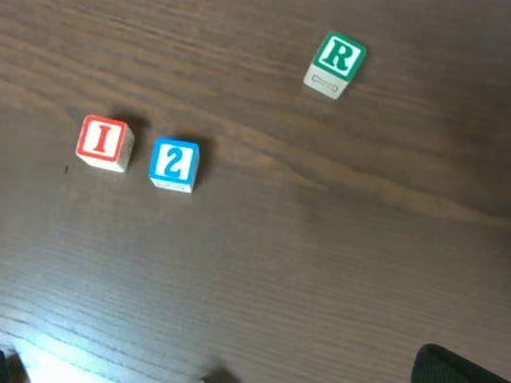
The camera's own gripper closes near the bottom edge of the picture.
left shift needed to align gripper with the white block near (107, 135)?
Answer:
yep
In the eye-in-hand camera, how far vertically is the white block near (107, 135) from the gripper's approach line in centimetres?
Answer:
up by 1.0 cm
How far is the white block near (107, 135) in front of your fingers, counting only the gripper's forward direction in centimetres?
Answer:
21.5 cm
